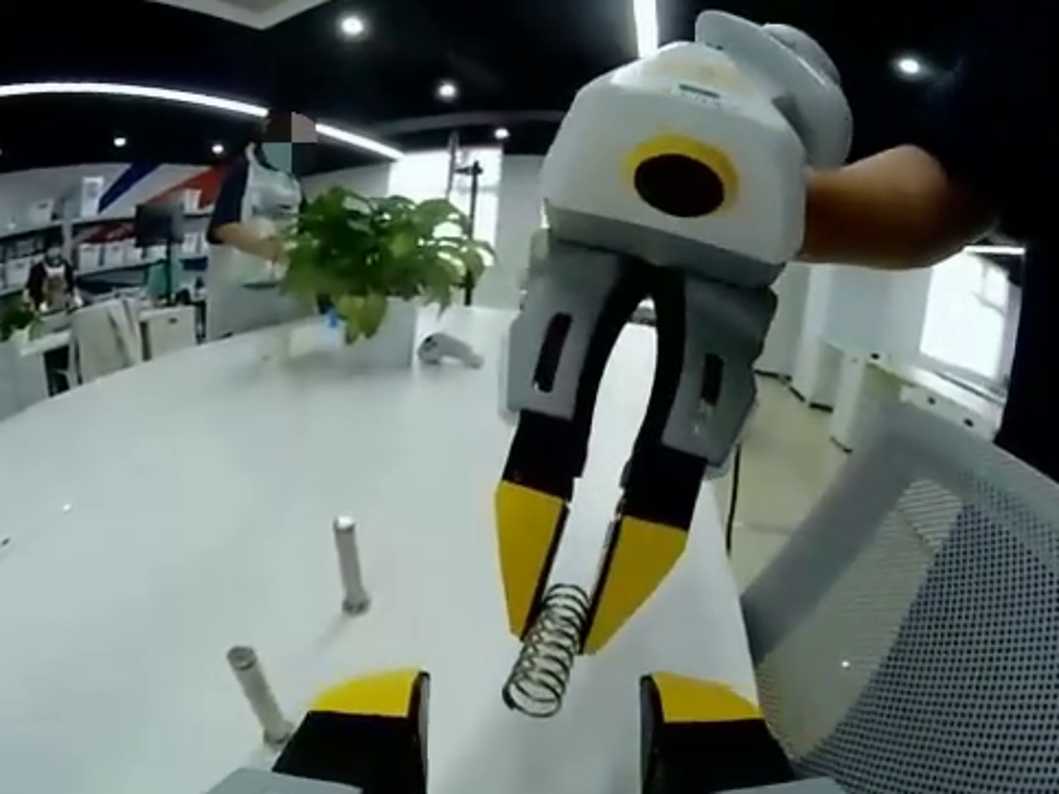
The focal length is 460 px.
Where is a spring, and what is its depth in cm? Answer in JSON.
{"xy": [551, 650], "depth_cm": 12.8}
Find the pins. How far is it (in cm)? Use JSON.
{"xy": [349, 566], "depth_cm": 22.8}
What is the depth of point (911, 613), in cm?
17.2
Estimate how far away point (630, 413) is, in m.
0.639
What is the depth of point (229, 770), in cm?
12.9
